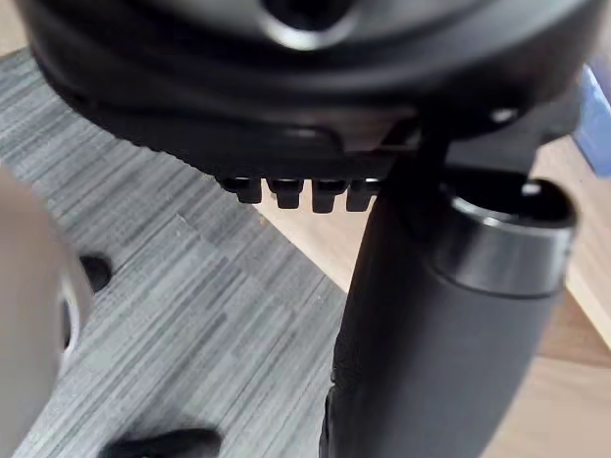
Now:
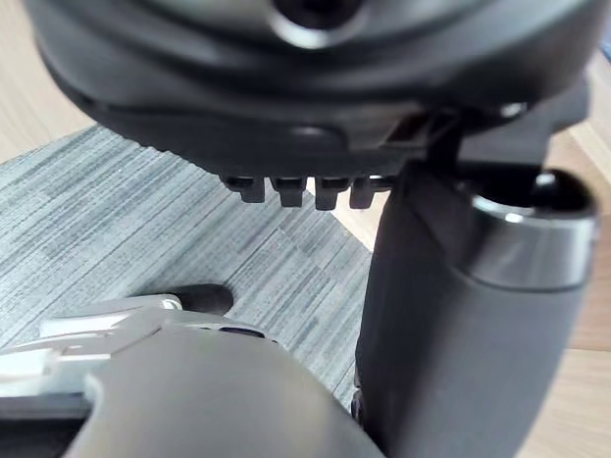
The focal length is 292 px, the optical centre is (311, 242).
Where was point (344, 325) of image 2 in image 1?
[257, 320]
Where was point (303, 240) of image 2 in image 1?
[208, 229]
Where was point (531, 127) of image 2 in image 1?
moved
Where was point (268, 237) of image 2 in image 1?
[164, 226]
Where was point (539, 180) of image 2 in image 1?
moved
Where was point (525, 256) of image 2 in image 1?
moved
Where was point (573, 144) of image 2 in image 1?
hidden
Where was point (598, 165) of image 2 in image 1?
hidden
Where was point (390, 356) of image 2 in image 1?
on the gripper
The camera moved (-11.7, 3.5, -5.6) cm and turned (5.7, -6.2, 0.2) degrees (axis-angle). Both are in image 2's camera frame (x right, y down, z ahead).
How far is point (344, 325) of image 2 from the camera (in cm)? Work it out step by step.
Same point in image 1: (257, 320)
Lens distortion: small
Without the rotation = (257, 320) rotated by (-5.7, 6.2, -0.2) degrees = (288, 351)
Parallax in x = 288 - 344 = -56 px
Pixels from centre = 288 - 311 = -23 px
Depth = (focal length * move right - pixels from centre * move ahead) / parallax = (292 * (-11.7) - (-23) * (-5.6)) / (-56) = (-3416.4 - 128.8) / (-56) = -3545.2 / (-56) = 63.3 cm
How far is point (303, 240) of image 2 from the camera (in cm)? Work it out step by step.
Same point in image 1: (208, 229)
Lens distortion: small
Without the rotation = (208, 229) rotated by (-5.7, 6.2, -0.2) degrees = (242, 258)
Parallax in x = 242 - 303 = -61 px
Pixels from centre = 242 - 311 = -69 px
Depth = (focal length * move right - pixels from centre * move ahead) / parallax = (292 * (-11.7) - (-69) * (-5.6)) / (-61) = (-3416.4 - 386.4) / (-61) = -3802.8 / (-61) = 62.3 cm
